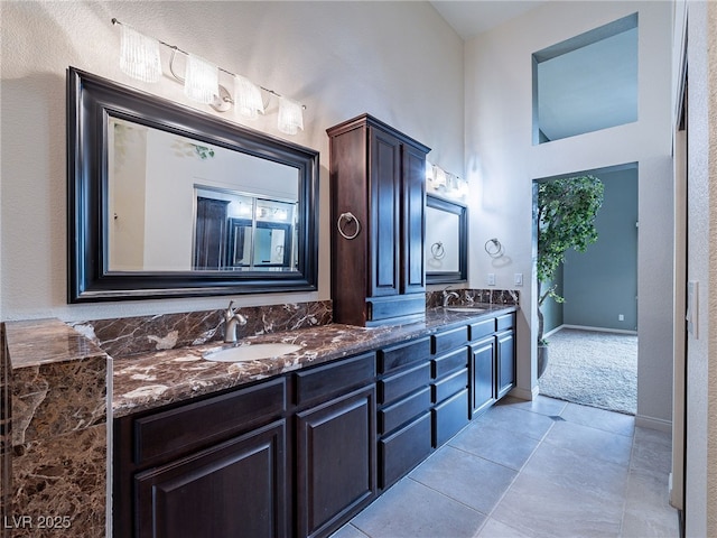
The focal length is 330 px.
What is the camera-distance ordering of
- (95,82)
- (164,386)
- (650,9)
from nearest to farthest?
(164,386) < (95,82) < (650,9)

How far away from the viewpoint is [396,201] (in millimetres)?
2270

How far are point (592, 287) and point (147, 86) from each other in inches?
305

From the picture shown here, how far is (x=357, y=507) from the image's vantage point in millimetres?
1599

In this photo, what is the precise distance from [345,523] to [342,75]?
270 centimetres

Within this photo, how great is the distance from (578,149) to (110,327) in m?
3.64

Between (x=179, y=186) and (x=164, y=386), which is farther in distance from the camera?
(x=179, y=186)

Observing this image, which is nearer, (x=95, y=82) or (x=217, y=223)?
(x=95, y=82)

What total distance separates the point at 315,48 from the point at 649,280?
9.93ft

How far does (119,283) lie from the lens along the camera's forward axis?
1355mm

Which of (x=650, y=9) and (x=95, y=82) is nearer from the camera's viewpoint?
(x=95, y=82)

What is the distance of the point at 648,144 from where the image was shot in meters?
2.62

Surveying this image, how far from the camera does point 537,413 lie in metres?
2.88

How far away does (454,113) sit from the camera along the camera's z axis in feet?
11.5

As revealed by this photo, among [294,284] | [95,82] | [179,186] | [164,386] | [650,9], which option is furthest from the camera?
[650,9]

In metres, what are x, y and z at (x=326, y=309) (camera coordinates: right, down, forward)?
(-0.21, 0.27, 2.18)

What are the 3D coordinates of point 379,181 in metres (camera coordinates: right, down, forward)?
(0.13, -0.57, 2.12)

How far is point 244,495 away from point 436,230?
2.58 metres

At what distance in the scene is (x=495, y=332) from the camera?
2846mm

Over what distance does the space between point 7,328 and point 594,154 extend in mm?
3865

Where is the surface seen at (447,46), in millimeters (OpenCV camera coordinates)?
(926, -2312, 3420)

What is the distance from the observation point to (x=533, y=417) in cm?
280

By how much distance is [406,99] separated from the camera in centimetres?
290
